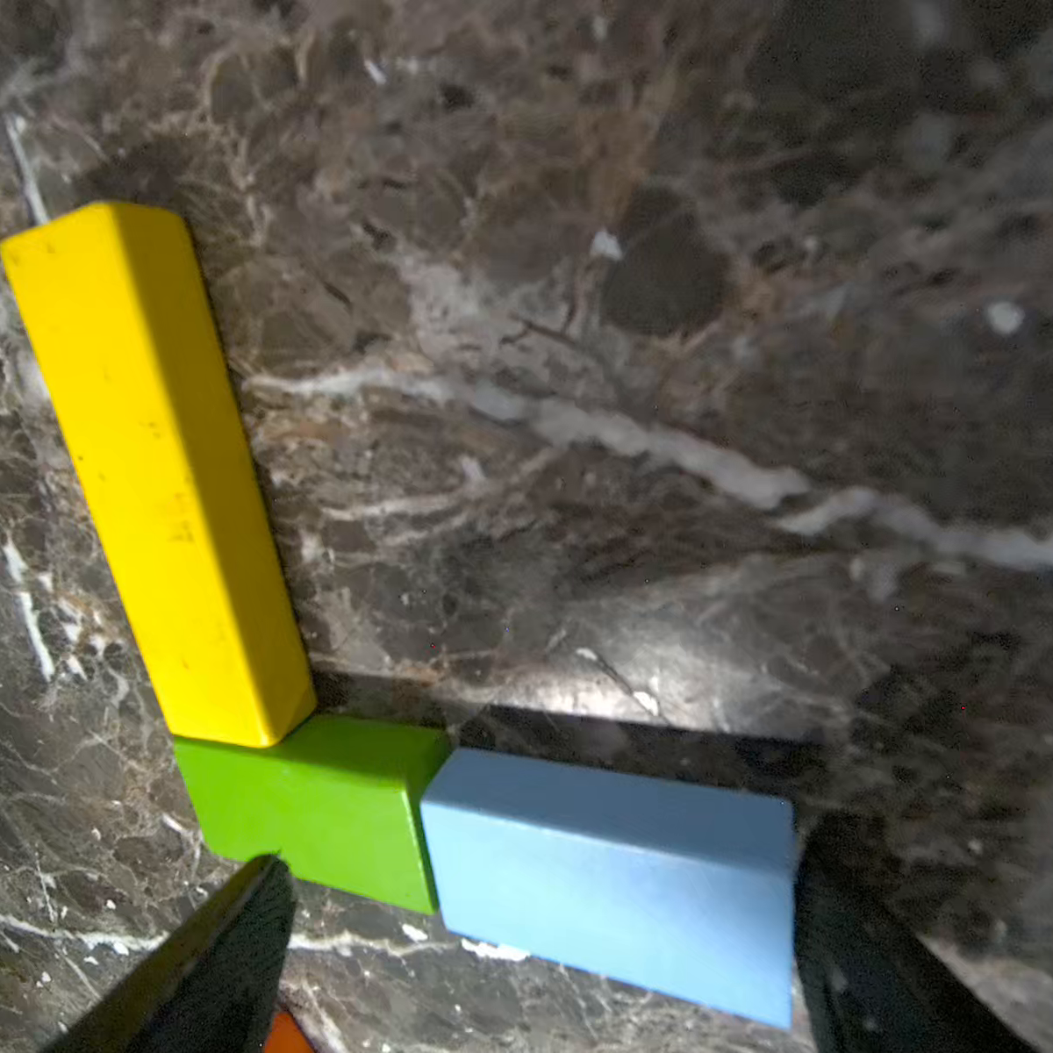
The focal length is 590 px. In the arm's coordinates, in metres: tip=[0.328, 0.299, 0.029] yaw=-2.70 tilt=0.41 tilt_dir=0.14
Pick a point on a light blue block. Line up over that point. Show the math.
Light blue block: at (625, 875)
Where the gripper would land: (541, 874)
Error right in the image ≈ 0.014 m
Error up in the image ≈ 0.006 m
Image right, in the arm's axes = (cos(yaw), sin(yaw)) = (cos(-2.70), sin(-2.70)) = (-0.904, -0.427)
Image up, in the arm's axes = (-sin(yaw), cos(yaw)) = (0.427, -0.904)
Move = error right × image right + error up × image up = 0.014 × (-0.904, -0.427) + 0.006 × (0.427, -0.904) = (-0.010, -0.011) m
Goal = tip + move = (0.328, 0.299) + (-0.010, -0.011) = (0.318, 0.288) m
Distance to move = √((-0.010)² + (-0.011)²) = 0.015 m
Already lined up (within 0.02 m)? 0.015 < 0.02, so yes
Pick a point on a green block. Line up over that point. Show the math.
Green block: at (314, 798)
Where the gripper would land: (541, 874)
Error right in the image ≈ -0.044 m
Error up in the image ≈ 0.000 m
Image right, in the arm's axes = (cos(yaw), sin(yaw)) = (cos(-2.70), sin(-2.70)) = (-0.904, -0.427)
Image up, in the arm's axes = (-sin(yaw), cos(yaw)) = (0.427, -0.904)
Move = error right × image right + error up × image up = -0.044 × (-0.904, -0.427) + 0.000 × (0.427, -0.904) = (0.040, 0.019) m
Goal = tip + move = (0.328, 0.299) + (0.040, 0.019) = (0.368, 0.318) m
Distance to move = √(0.040² + 0.019²) = 0.044 m
Already lined up (within 0.02 m)? 0.044 ≥ 0.02, so no
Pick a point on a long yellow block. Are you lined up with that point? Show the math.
Long yellow block: at (103, 275)
Where the gripper would land: (541, 874)
Error right in the image ≈ -0.071 m
Error up in the image ≈ 0.083 m
Image right, in the arm's axes = (cos(yaw), sin(yaw)) = (cos(-2.70), sin(-2.70)) = (-0.904, -0.427)
Image up, in the arm's axes = (-sin(yaw), cos(yaw)) = (0.427, -0.904)
Move = error right × image right + error up × image up = -0.071 × (-0.904, -0.427) + 0.083 × (0.427, -0.904) = (0.100, -0.045) m
Goal = tip + move = (0.328, 0.299) + (0.100, -0.045) = (0.428, 0.254) m
Distance to move = √(0.100² + (-0.045)²) = 0.110 m
Lined up (within 0.02 m)? 0.110 ≥ 0.02, so no
